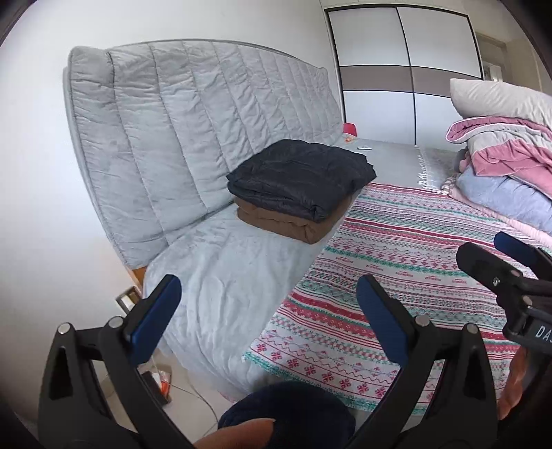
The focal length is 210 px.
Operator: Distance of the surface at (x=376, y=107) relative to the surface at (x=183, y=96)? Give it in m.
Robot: 2.31
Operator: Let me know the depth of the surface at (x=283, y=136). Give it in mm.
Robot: 931
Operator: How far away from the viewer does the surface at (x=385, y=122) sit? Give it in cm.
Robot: 203
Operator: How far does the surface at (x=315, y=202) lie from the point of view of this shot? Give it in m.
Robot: 0.48
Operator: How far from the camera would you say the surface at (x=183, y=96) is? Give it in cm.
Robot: 54
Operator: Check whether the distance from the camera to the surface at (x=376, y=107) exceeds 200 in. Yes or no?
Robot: No.
